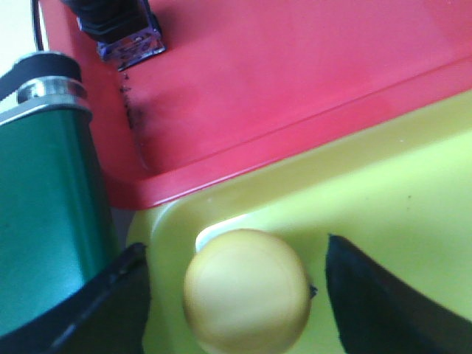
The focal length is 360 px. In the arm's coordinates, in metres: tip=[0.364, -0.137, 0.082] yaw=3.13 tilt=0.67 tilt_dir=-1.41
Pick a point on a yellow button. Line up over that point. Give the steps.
Yellow button: at (248, 290)
Going straight down, the gripper lands at: (242, 268)
Offset right in the image ~ 0.002 m
Offset up in the image ~ -0.007 m
Image right, in the arm's axes = (cos(yaw), sin(yaw)) = (cos(3.13), sin(3.13)) = (-1.000, 0.012)
Image up, in the arm's axes = (-sin(yaw), cos(yaw)) = (-0.012, -1.000)
Move = offset right * image right + offset up * image up = 0.002 * (-1.000, 0.012) + (-0.007) * (-0.012, -1.000) = (-0.002, 0.007) m
New position = tip + move = (0.364, -0.137) + (-0.002, 0.007) = (0.362, -0.130) m
Length of the move = sqrt((-0.002)**2 + 0.007**2) = 0.007 m
Lined up before the move (within 0.02 m)? 0.007 < 0.02, so yes
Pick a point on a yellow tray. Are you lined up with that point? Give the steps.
Yellow tray: at (383, 221)
Going straight down, the gripper lands at: (242, 268)
Offset right in the image ~ 0.062 m
Offset up in the image ~ 0.023 m
Image right, in the arm's axes = (cos(yaw), sin(yaw)) = (cos(3.13), sin(3.13)) = (-1.000, 0.012)
Image up, in the arm's axes = (-sin(yaw), cos(yaw)) = (-0.012, -1.000)
Move = offset right * image right + offset up * image up = 0.062 * (-1.000, 0.012) + 0.023 * (-0.012, -1.000) = (-0.062, -0.022) m
New position = tip + move = (0.364, -0.137) + (-0.062, -0.022) = (0.302, -0.159) m
Length of the move = sqrt((-0.062)**2 + (-0.022)**2) = 0.066 m
Lined up (within 0.02 m)? 0.066 >= 0.02, so no
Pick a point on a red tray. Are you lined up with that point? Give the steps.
Red tray: at (295, 82)
Going straight down, the gripper lands at: (242, 268)
Offset right in the image ~ 0.024 m
Offset up in the image ~ 0.103 m
Image right, in the arm's axes = (cos(yaw), sin(yaw)) = (cos(3.13), sin(3.13)) = (-1.000, 0.012)
Image up, in the arm's axes = (-sin(yaw), cos(yaw)) = (-0.012, -1.000)
Move = offset right * image right + offset up * image up = 0.024 * (-1.000, 0.012) + 0.103 * (-0.012, -1.000) = (-0.025, -0.103) m
New position = tip + move = (0.364, -0.137) + (-0.025, -0.103) = (0.339, -0.240) m
Length of the move = sqrt((-0.025)**2 + (-0.103)**2) = 0.106 m
Lined up (within 0.02 m)? 0.106 >= 0.02, so no
